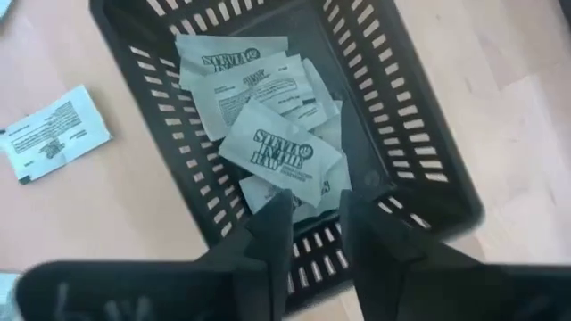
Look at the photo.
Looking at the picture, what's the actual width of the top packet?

0.035 m.

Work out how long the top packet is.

0.061 m.

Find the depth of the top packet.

0.160 m.

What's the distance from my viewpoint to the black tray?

0.143 m.

